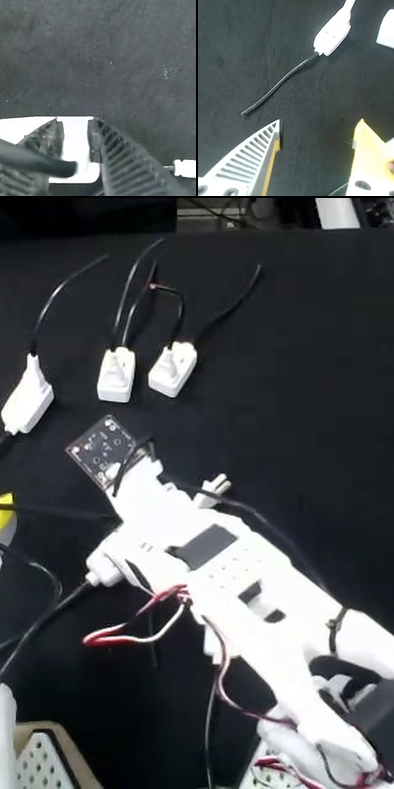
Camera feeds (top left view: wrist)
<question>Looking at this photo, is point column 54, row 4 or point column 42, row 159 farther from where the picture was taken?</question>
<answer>point column 54, row 4</answer>
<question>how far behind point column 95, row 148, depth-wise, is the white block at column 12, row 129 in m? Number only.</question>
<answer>0.031</answer>
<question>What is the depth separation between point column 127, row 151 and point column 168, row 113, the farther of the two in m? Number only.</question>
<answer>0.054</answer>
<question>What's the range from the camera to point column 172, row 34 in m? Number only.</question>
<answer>0.161</answer>
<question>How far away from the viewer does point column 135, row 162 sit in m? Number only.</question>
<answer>0.099</answer>
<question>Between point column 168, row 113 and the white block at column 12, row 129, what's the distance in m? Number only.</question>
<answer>0.081</answer>
